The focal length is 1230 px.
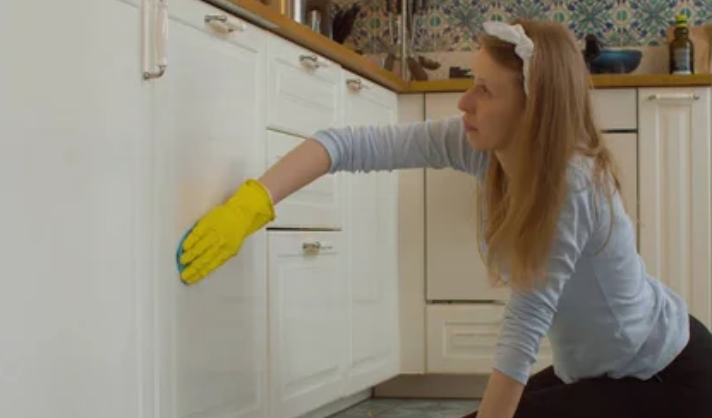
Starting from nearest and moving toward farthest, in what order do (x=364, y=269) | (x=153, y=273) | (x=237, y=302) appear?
(x=153, y=273), (x=237, y=302), (x=364, y=269)

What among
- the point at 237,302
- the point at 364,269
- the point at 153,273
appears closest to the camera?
the point at 153,273

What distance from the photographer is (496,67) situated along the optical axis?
2086 millimetres

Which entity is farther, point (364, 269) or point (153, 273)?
point (364, 269)

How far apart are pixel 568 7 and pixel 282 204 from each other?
74.8 inches

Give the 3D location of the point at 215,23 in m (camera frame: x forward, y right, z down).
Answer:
(2.28, -0.26, -0.34)

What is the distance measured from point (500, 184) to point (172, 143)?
0.59 m

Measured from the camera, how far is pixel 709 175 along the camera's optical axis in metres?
3.68

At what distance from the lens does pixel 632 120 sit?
364 cm

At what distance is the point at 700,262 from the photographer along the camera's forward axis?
3.66 m

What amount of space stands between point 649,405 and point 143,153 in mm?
1076

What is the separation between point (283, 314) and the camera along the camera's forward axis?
264 cm

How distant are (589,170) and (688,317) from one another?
0.58 m

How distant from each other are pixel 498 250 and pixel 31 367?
31.9 inches

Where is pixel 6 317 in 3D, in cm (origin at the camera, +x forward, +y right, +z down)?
(156, -44, 14)

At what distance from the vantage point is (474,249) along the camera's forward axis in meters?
3.69

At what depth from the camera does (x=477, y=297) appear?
12.1ft

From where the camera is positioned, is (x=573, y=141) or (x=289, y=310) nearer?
(x=573, y=141)

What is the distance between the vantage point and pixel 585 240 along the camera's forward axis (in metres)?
2.08

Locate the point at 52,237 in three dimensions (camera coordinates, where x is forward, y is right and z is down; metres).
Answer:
(1.68, -0.41, 0.04)

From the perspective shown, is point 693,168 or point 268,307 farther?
point 693,168

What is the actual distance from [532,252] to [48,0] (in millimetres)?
843

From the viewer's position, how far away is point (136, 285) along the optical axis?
6.31 ft
